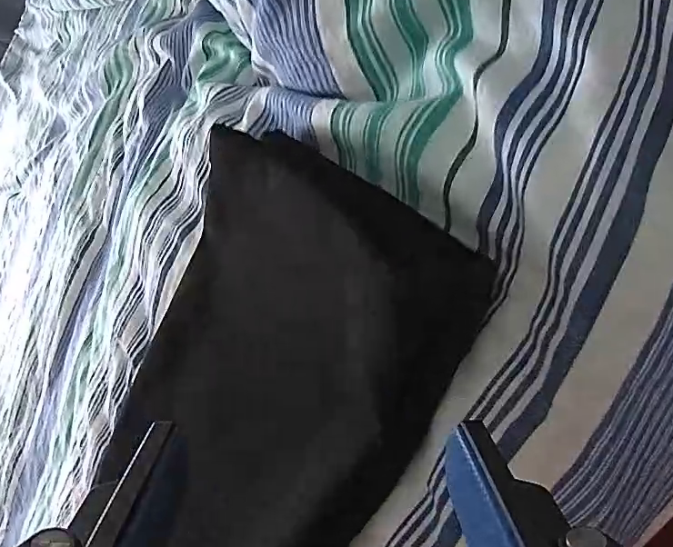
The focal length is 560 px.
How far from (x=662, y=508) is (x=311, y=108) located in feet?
0.629

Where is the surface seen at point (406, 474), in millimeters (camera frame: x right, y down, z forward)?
(22, 62, 166)

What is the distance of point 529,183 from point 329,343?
83 millimetres

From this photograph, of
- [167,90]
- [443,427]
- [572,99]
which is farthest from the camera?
[167,90]

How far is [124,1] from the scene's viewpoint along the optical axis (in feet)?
1.860

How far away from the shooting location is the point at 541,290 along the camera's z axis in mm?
144

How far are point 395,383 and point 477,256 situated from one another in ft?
0.144

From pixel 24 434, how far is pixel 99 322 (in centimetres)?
25.2

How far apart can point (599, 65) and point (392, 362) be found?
10.2 centimetres

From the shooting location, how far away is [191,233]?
11.70 inches

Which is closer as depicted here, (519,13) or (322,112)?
(519,13)

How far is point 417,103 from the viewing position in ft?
0.578

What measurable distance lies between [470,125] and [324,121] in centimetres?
6.8

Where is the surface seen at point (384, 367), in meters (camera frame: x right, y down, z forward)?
(0.014, 0.028, 0.164)

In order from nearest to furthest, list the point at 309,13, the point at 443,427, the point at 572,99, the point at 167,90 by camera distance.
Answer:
the point at 572,99 < the point at 443,427 < the point at 309,13 < the point at 167,90

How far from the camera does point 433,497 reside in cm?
16.0

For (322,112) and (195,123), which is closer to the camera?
(322,112)

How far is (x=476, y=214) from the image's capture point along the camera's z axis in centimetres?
15.9

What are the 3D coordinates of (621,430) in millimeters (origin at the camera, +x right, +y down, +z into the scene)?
(77, 41, 133)

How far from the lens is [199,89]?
339 mm

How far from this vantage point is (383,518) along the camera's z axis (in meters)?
0.168

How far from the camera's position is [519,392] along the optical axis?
0.147m

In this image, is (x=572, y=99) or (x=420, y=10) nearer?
(x=572, y=99)
